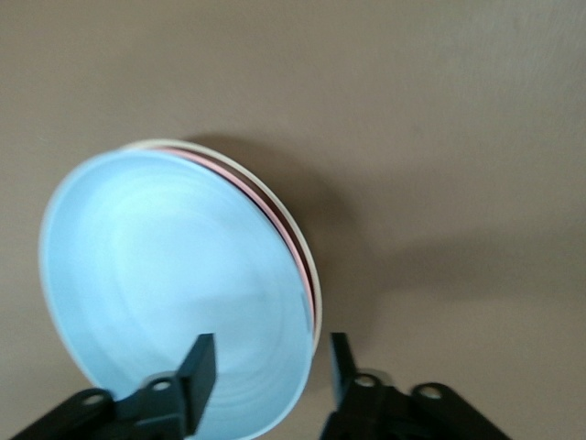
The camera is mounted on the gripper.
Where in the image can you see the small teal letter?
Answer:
no small teal letter in view
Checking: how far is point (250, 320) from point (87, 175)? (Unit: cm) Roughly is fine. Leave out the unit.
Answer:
13
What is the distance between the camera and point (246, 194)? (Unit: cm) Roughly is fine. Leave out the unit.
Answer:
20
